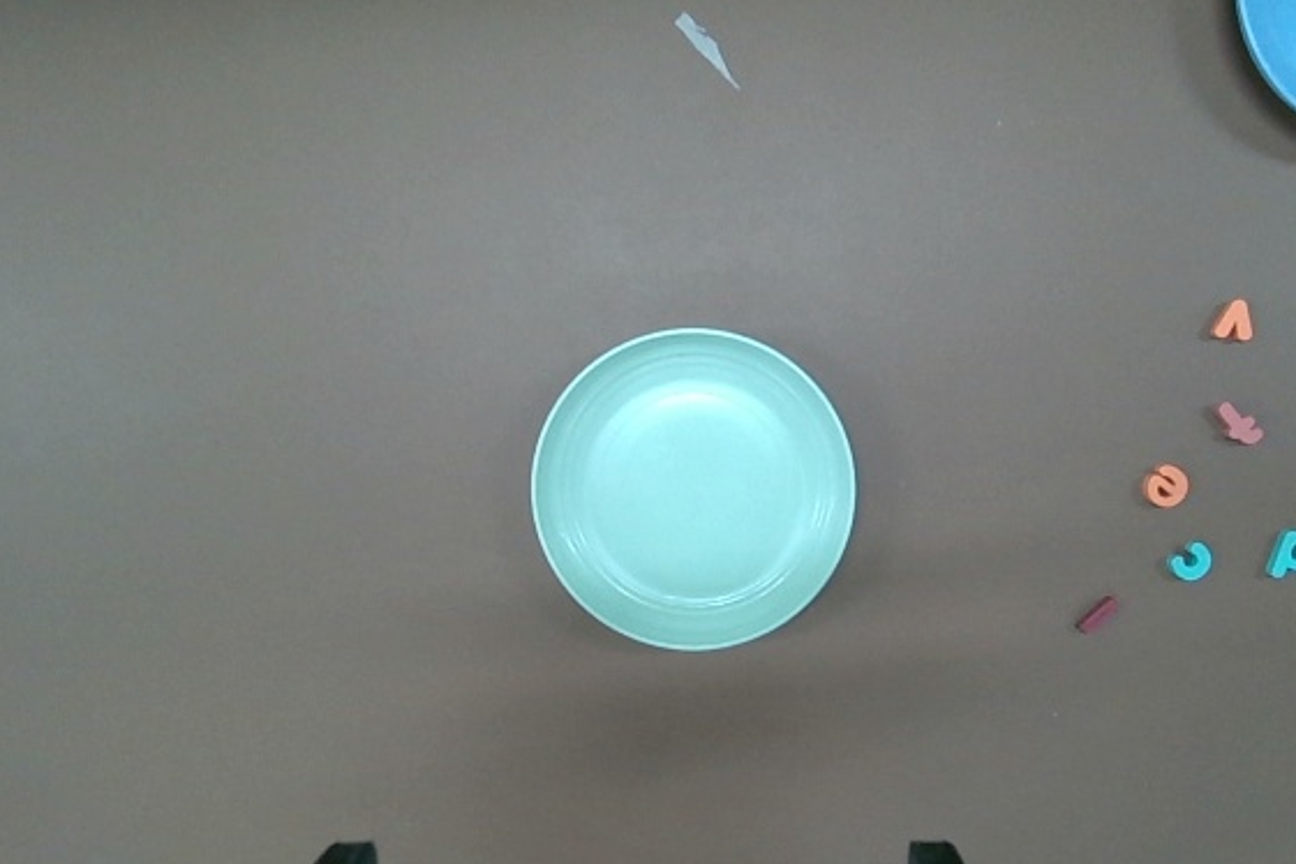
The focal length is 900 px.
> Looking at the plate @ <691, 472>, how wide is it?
19.6 centimetres.
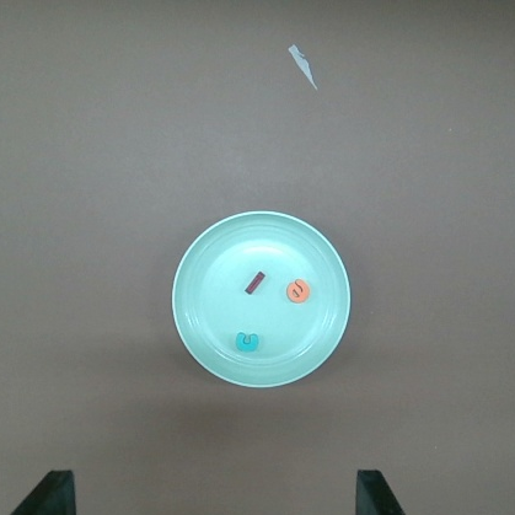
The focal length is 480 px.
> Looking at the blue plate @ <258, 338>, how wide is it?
19.7 centimetres.
